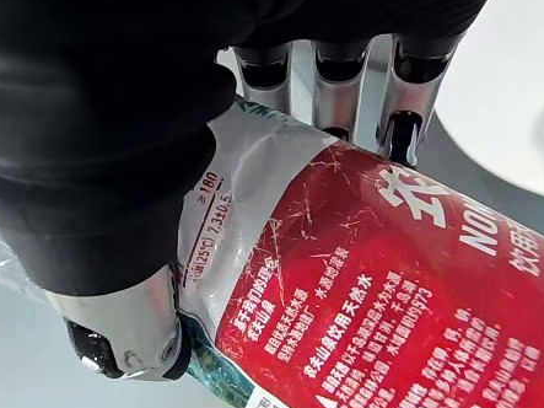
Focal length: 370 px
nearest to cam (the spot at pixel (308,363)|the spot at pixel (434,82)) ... the spot at pixel (308,363)
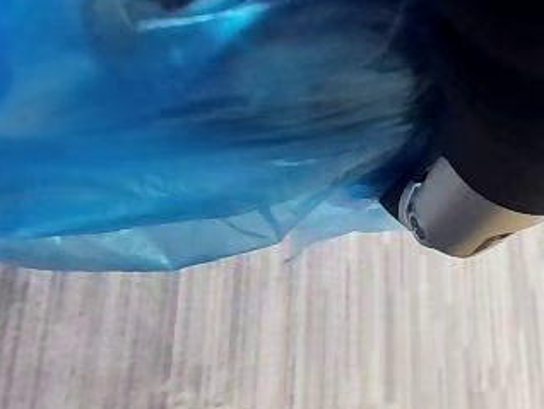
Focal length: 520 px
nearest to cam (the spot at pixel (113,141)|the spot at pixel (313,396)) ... the spot at pixel (113,141)
